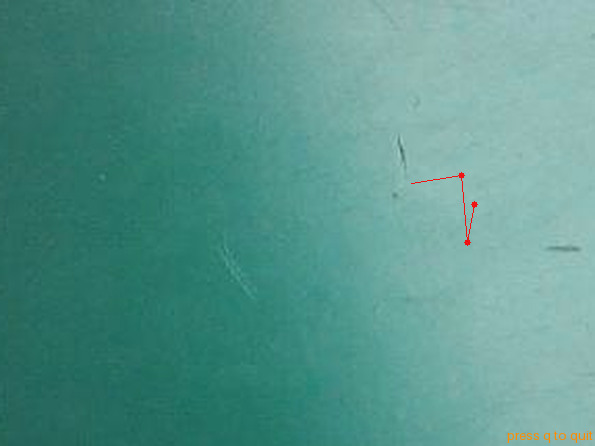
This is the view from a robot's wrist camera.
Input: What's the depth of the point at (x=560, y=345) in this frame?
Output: 9.9 inches
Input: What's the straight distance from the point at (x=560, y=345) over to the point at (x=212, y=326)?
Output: 3.5 inches
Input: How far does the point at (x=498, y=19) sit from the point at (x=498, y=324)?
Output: 3.4 inches
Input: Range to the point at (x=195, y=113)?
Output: 11.4 inches
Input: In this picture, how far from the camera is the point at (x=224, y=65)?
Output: 11.5 inches
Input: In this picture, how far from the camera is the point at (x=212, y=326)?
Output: 10.6 inches
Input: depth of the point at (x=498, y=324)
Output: 10.0 inches
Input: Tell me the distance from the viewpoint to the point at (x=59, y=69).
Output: 11.9 inches
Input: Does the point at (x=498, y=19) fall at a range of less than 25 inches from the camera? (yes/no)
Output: yes
